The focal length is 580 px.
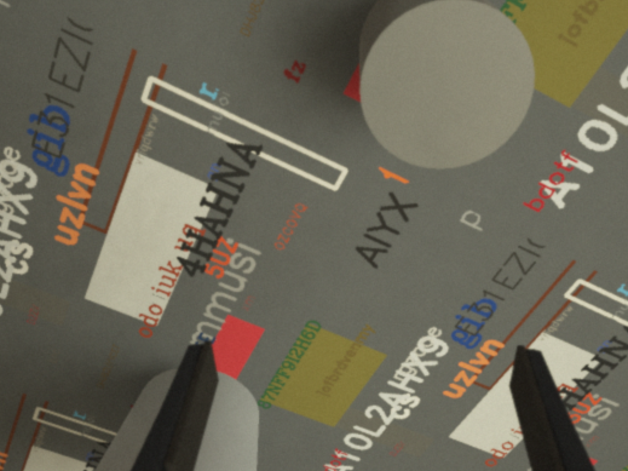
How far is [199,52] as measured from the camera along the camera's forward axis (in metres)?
0.18

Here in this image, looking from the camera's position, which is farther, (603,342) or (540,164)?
(603,342)

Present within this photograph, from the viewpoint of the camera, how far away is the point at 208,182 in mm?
201

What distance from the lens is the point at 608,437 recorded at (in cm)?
25.4

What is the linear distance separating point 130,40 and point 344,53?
6.5cm

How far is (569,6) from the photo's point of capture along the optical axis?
0.16 meters

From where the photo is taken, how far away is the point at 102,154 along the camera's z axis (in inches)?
7.78

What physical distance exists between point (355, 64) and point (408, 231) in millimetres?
63

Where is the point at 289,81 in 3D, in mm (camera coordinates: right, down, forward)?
(-7, -48, 180)

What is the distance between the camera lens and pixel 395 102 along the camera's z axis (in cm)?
13.9

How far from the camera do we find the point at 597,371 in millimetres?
235

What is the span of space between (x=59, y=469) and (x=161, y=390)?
0.310 ft

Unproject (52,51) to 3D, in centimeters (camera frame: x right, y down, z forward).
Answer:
(-8.0, -5.7, 18.0)

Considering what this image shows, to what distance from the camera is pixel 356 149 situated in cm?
19.1

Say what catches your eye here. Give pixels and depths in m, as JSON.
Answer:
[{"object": "cylinder", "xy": [442, 73], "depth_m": 0.135}]

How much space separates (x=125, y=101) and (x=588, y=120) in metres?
0.15
